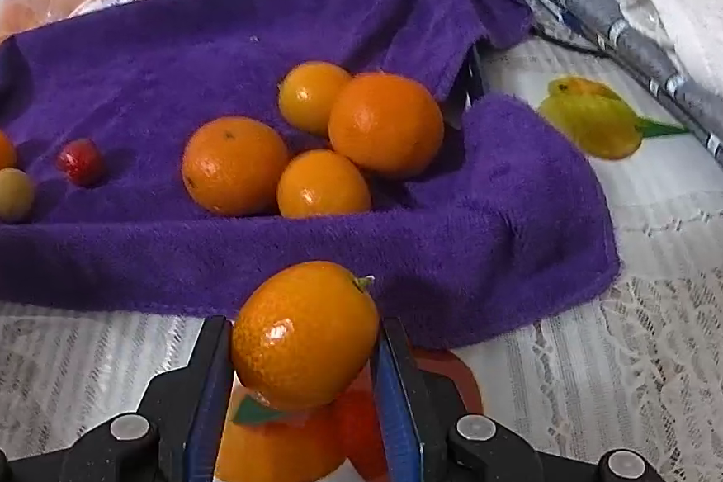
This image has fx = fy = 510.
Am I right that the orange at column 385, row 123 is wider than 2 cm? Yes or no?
yes

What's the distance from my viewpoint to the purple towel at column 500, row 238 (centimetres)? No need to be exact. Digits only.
13

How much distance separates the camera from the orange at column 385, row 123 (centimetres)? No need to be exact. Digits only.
17

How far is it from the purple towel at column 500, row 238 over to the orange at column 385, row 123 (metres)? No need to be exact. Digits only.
0.06

